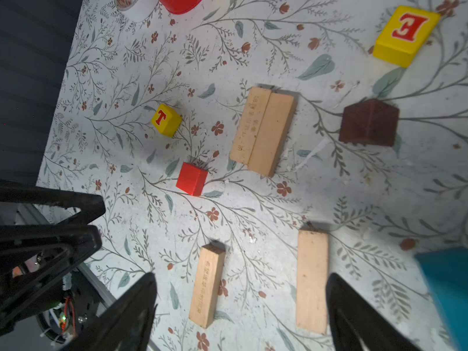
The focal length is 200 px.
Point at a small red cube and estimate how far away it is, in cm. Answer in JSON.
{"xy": [192, 177], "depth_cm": 23.1}
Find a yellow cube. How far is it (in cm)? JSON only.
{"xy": [408, 28], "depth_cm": 14.4}
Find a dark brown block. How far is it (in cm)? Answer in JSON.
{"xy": [369, 121], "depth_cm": 14.9}
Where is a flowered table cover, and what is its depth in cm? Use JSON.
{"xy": [434, 193], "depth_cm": 14.4}
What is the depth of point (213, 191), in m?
0.234
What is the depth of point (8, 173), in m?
0.474
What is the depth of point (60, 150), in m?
0.422
